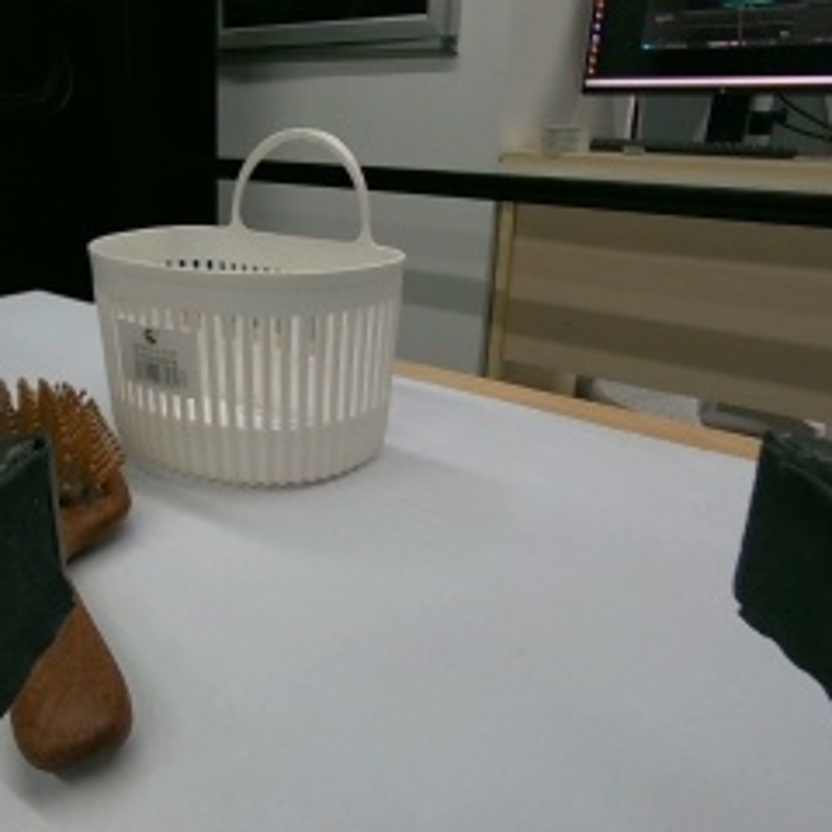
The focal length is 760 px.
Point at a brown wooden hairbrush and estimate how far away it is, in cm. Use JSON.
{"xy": [74, 705], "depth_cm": 19.1}
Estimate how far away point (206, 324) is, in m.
0.319
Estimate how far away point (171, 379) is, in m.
0.337
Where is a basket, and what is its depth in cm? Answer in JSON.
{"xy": [247, 313], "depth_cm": 31.5}
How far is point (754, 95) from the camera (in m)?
1.561
